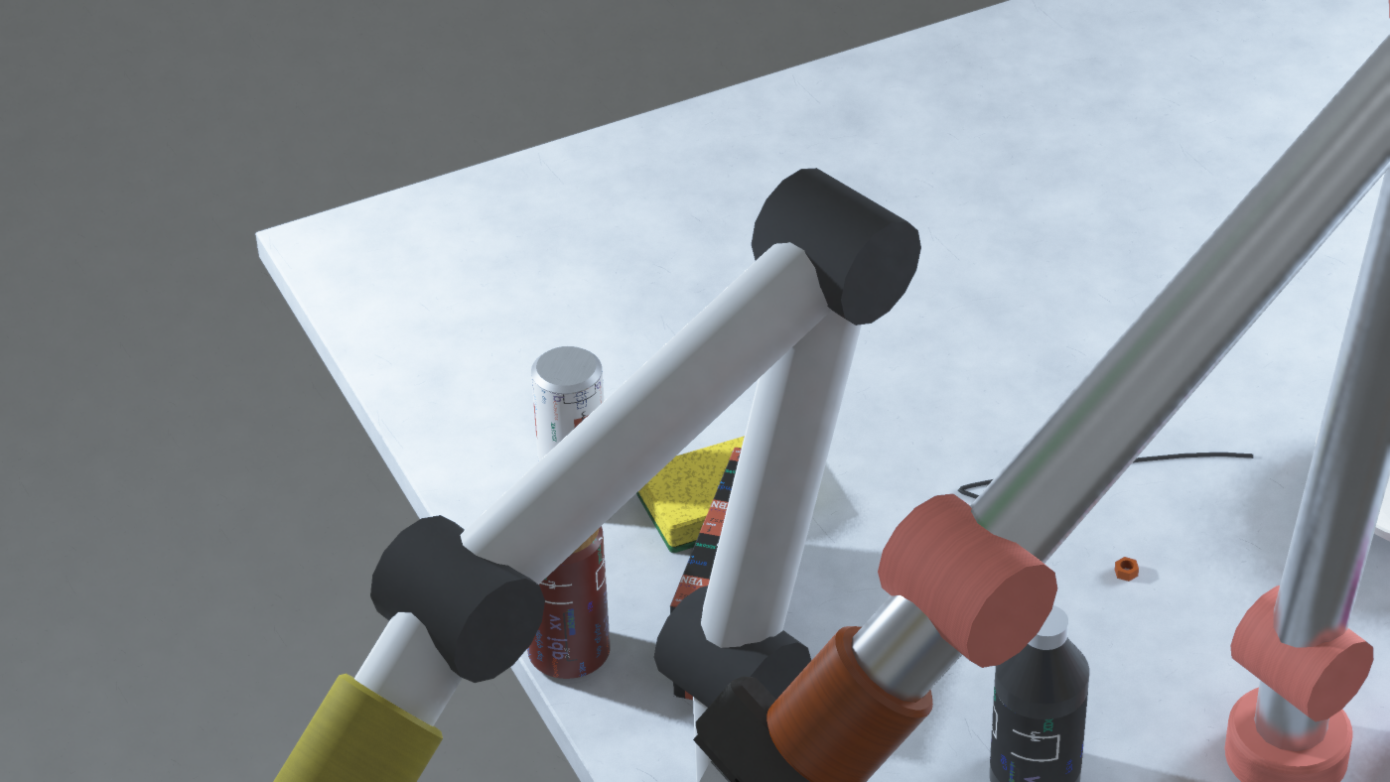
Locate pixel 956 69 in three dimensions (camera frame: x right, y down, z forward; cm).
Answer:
(23.7, -29.1, 278.6)

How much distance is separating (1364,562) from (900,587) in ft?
1.68

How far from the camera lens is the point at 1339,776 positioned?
2128 millimetres

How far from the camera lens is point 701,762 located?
2.02 metres

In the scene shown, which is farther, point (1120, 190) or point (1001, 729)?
point (1120, 190)

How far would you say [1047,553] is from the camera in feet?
5.38

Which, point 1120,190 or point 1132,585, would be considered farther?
point 1120,190

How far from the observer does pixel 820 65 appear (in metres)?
2.80

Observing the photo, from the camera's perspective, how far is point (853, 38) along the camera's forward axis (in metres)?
4.41

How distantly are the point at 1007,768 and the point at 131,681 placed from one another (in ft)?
5.35

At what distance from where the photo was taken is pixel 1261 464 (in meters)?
2.38

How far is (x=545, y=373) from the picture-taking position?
2282mm

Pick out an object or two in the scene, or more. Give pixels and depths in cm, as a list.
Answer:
- bottle (1041,709): 206.0 cm

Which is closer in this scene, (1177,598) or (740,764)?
(740,764)

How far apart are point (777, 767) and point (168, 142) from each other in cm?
274.6

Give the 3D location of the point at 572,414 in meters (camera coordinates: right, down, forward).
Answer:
(-0.091, 0.017, 2.285)

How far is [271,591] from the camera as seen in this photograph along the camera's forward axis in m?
3.60

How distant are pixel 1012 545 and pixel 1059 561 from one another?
701 mm
